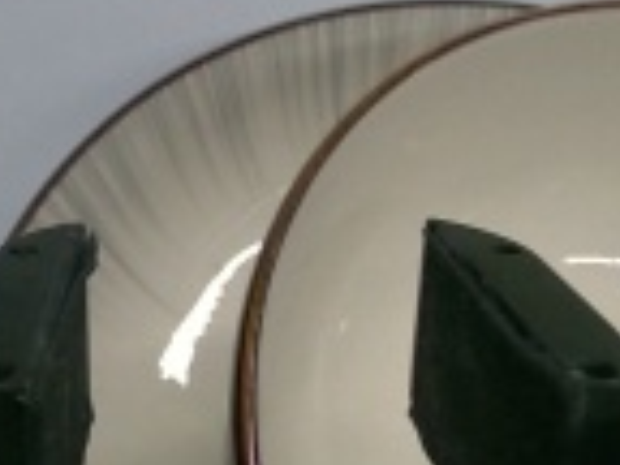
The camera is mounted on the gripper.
[request] How far is it from the surface at (277, 419) over to the surface at (32, 92)?
[reply] 3 inches
[request] Quick check: how far is the plate at (195, 161) from the surface at (445, 247)?
[reply] 3 inches
[request] Please tell me the depth of the plate at (195, 161) as seen from the camera.
[reply] 7 inches
[request] At what distance from the camera does the surface at (96, 303) appear?
[reply] 6 inches
[request] What's the straight distance from the surface at (49, 368) over to the surface at (497, 269)?
[reply] 2 inches
[request] If I'm looking through this camera, how far away is the surface at (527, 286)?
[reply] 4 inches
